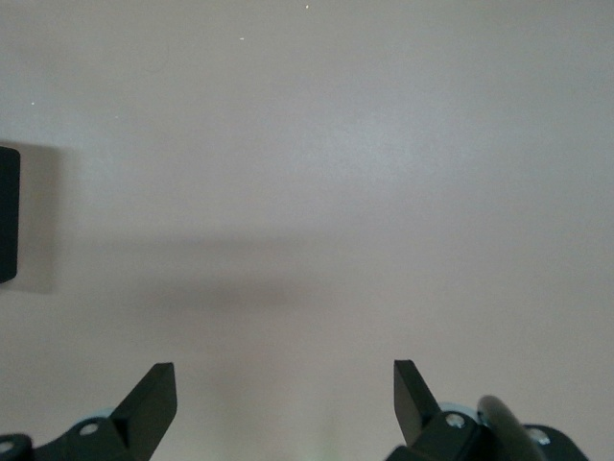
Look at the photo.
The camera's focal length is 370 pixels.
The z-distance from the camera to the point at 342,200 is 61.9 cm.
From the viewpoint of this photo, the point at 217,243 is 63.4 cm away.
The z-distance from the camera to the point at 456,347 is 64.7 cm.
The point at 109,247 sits 63.9 cm from the camera.
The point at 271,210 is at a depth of 62.4 cm.
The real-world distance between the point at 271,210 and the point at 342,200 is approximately 11.8 cm.
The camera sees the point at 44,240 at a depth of 64.0 cm.
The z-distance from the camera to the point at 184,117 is 60.8 cm.
